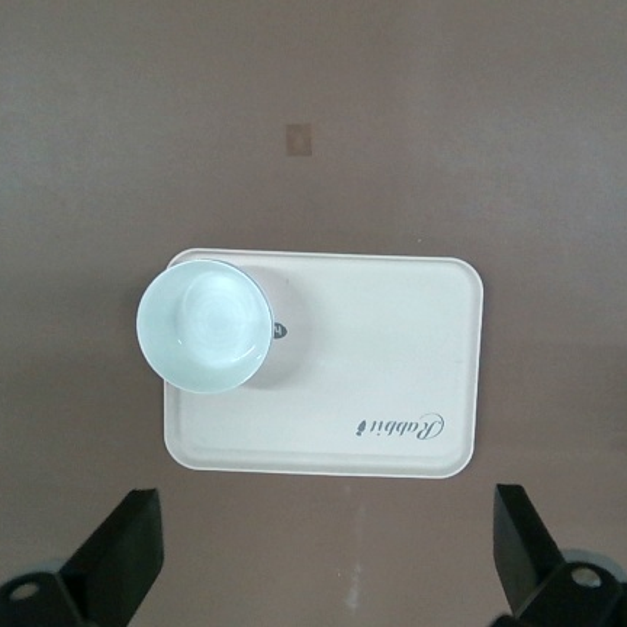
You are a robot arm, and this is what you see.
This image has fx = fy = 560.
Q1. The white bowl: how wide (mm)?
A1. My estimate is 120 mm.

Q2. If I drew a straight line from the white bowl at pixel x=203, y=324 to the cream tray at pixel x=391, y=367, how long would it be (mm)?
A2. roughly 187 mm

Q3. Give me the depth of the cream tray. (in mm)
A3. It's about 558 mm away.

